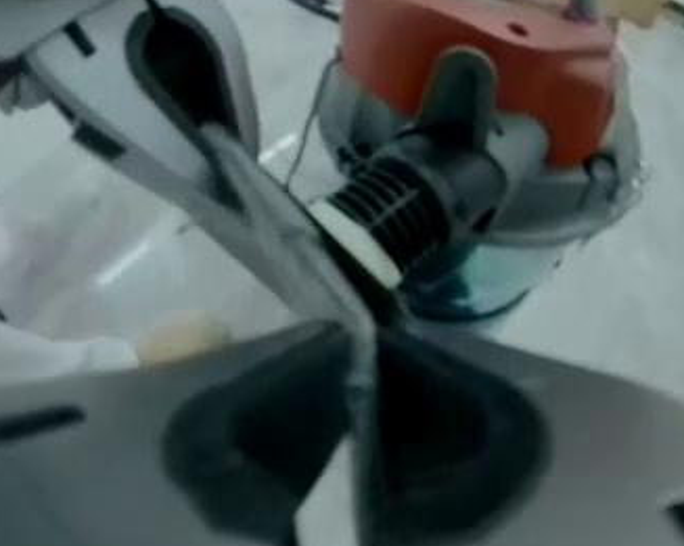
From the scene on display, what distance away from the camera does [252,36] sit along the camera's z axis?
931mm

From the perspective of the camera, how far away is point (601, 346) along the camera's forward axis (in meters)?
0.45

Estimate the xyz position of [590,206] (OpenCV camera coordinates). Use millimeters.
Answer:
(168, -34, 176)

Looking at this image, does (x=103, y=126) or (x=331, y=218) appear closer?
(x=103, y=126)

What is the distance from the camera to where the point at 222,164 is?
0.12 m

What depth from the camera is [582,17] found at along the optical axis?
11.6 cm

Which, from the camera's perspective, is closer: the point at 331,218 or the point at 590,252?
the point at 331,218

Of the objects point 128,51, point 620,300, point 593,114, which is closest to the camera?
point 128,51

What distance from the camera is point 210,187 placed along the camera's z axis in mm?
120

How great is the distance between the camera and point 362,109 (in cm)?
18.9

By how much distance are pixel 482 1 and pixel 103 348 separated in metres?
0.55

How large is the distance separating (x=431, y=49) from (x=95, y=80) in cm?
14.9

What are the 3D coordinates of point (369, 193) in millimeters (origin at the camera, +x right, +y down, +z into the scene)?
(11, -33, 130)

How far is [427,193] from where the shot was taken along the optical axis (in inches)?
5.05

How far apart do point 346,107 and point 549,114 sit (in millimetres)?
135

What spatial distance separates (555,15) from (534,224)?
13.0 centimetres

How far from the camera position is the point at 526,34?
108 mm

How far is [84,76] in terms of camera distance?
72 mm

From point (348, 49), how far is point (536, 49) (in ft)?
0.41

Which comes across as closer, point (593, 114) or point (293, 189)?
point (593, 114)

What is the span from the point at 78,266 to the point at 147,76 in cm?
66.9

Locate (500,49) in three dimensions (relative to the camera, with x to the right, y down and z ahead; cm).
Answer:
(7.4, -9.8, 10.8)

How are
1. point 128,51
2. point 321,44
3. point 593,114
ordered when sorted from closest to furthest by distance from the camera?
1. point 128,51
2. point 593,114
3. point 321,44
